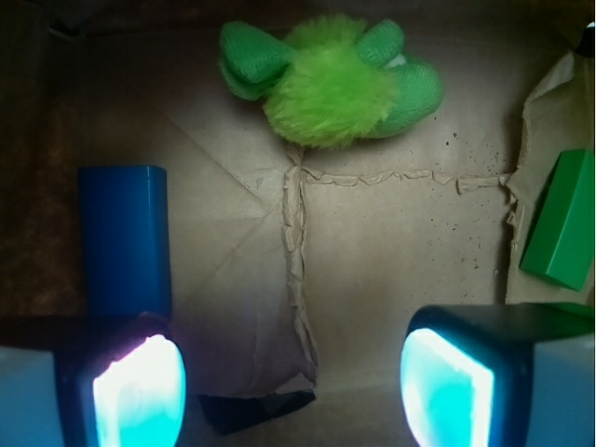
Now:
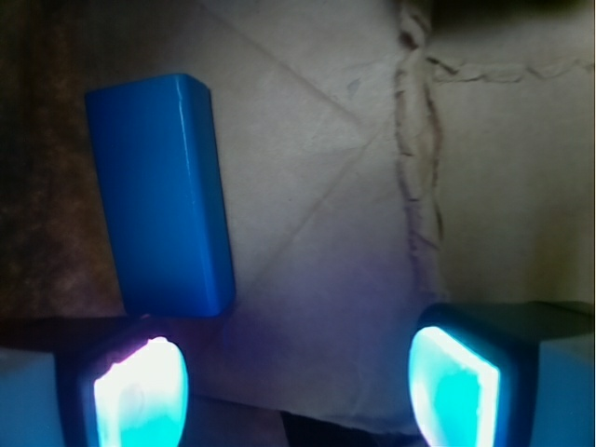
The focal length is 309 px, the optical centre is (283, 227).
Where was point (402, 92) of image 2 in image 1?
[286, 189]
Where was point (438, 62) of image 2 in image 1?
[308, 172]
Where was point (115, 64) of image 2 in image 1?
[97, 143]
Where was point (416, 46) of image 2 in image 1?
[296, 164]
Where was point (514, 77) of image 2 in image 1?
[352, 183]
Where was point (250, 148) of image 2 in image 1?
[191, 212]
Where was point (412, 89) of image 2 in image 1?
[292, 188]
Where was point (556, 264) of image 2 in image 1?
[376, 293]
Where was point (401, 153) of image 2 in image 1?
[284, 223]
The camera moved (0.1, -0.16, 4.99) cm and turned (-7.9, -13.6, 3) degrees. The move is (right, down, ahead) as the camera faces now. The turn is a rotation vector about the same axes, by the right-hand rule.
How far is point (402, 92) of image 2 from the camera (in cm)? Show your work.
Same point in image 1: (286, 189)
Lens distortion: small
Without the rotation = (286, 189) rotated by (7.9, 13.6, -3) degrees = (359, 141)
Parallax in y = 141 − 92 = 49 px
Pixels from centre = 141 − 227 = -86 px
Depth = (focal length × move down − pixels from centre × move ahead) ÷ parallax = (309 × (-0.16) − (-86) × 4.99) ÷ 49 = (-49.44 − (-429.14)) ÷ 49 = 379.7 ÷ 49 = 7.7 cm
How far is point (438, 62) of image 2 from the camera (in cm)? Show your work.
Same point in image 1: (308, 172)
Lens distortion: too large to triangulate
Estimated depth ≈ 7.7 cm
